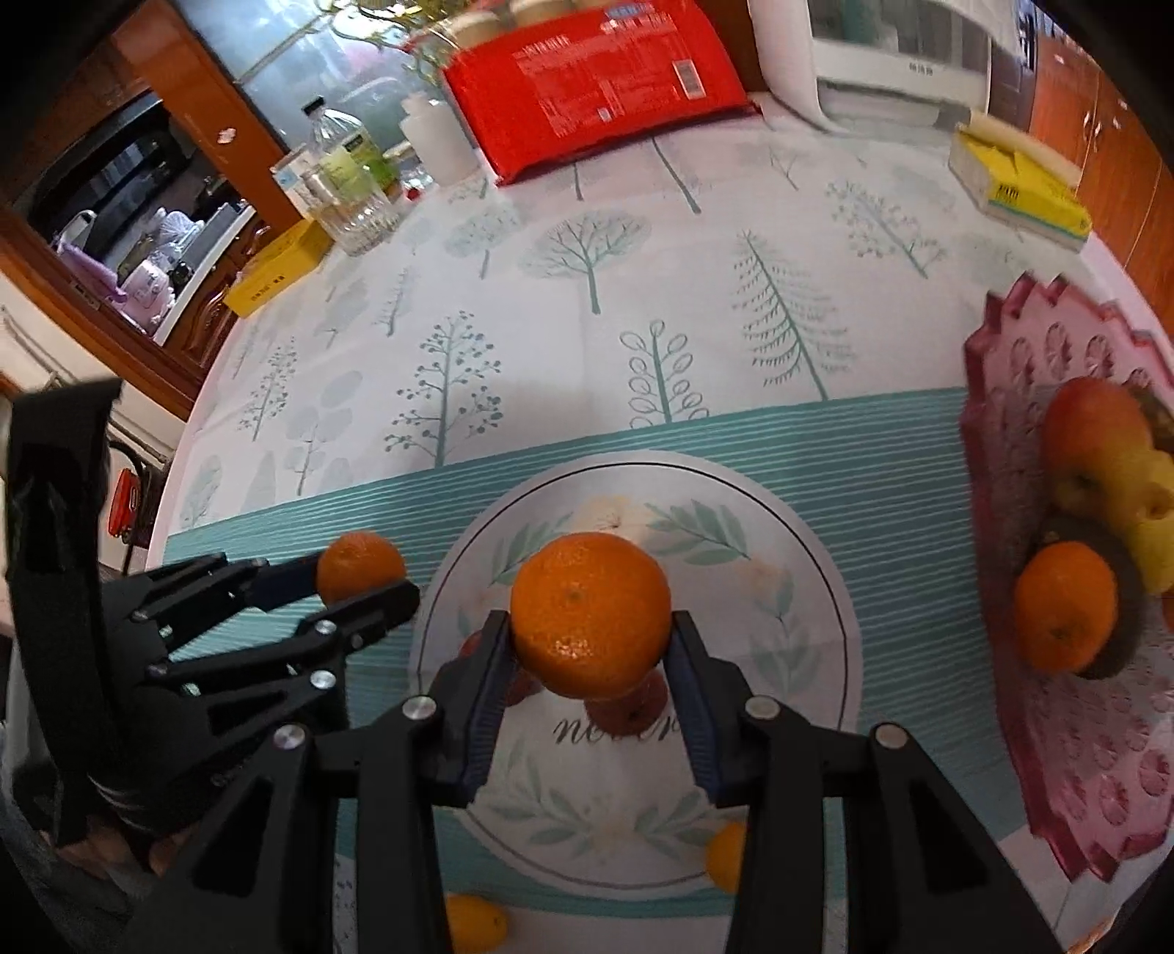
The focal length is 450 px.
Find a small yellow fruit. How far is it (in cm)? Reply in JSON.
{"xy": [723, 856], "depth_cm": 11.6}
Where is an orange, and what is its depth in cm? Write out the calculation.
Location: (588, 601)
Endpoints: (511, 616), (670, 616)
Span in the image = 670 - 511 = 159 px
True span: about 4.1 cm
Distance = focal length * true span / span in the image = 450 * 4.1 / 159 = 11.6 cm
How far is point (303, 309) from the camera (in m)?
0.39
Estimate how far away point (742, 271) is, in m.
0.24
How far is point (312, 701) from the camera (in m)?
0.09
